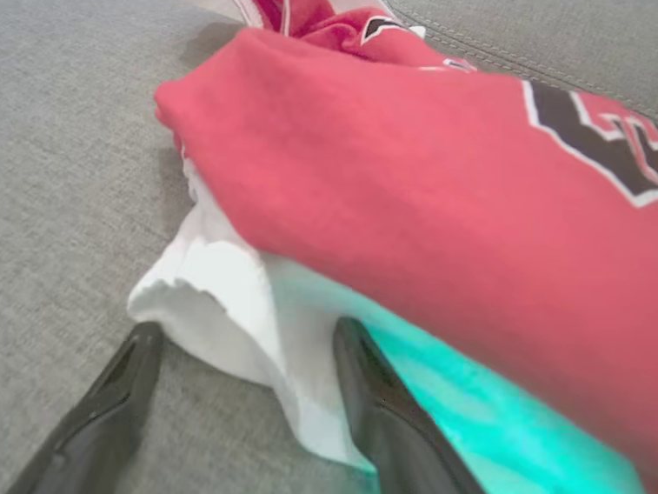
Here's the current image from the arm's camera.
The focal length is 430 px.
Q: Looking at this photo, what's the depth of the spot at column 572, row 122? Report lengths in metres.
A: 0.128 m
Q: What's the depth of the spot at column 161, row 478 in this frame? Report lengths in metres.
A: 0.079 m
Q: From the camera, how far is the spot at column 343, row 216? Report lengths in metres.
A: 0.091 m
